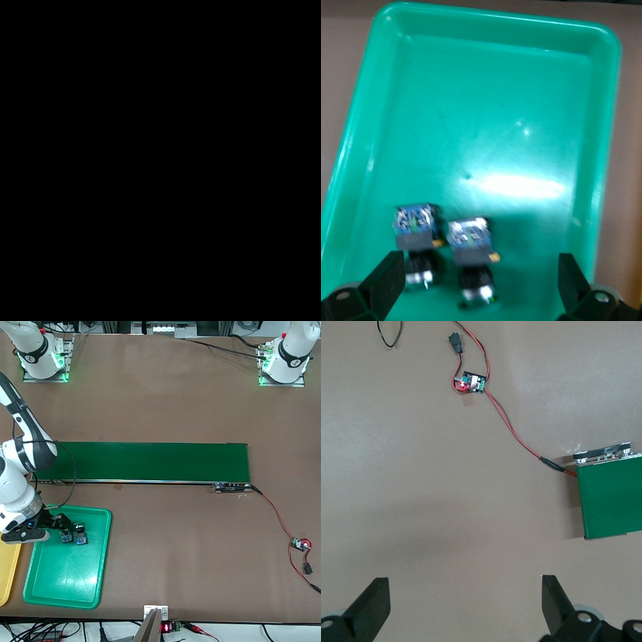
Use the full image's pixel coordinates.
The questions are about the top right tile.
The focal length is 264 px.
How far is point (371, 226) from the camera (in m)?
0.264
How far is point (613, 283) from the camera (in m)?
0.240
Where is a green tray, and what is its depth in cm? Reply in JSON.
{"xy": [486, 123], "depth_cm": 27.2}
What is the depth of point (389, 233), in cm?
26.2
